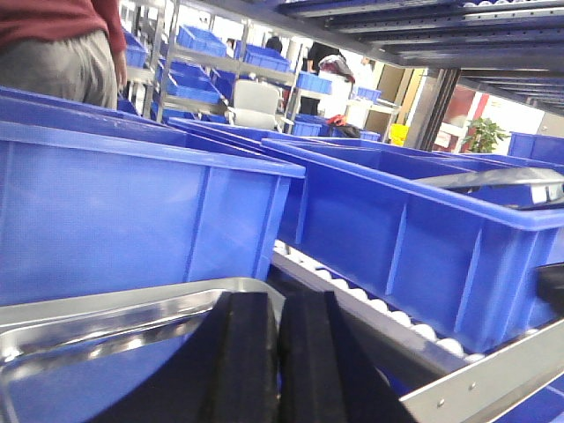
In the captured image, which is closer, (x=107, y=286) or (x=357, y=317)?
(x=107, y=286)

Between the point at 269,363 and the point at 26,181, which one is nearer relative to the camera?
the point at 269,363

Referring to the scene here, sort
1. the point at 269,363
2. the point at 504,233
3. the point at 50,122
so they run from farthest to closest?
the point at 50,122 → the point at 504,233 → the point at 269,363

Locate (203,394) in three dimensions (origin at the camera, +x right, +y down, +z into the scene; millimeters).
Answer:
(-12, 34, 74)

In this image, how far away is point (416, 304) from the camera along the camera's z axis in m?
0.579

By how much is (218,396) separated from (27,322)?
38.4 cm

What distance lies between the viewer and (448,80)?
1.397 meters

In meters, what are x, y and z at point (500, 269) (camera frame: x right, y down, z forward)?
(0.261, 0.087, 0.501)

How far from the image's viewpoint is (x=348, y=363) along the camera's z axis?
85 millimetres

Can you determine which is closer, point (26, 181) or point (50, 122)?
point (26, 181)

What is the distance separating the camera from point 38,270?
40.9 centimetres

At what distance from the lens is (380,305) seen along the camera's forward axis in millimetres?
596

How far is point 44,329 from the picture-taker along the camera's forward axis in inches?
15.48

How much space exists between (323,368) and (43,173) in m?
0.374

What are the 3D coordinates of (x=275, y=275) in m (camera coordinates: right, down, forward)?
(0.005, 0.130, 0.683)

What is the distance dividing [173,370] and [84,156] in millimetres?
362

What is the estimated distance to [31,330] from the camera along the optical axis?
1.263 feet

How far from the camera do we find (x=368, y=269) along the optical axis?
642 millimetres

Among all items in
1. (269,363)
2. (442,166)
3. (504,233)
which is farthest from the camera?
(442,166)

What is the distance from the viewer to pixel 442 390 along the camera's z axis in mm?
399

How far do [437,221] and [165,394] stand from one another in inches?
20.85

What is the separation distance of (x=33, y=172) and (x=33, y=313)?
128 mm

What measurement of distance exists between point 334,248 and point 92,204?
15.48 inches
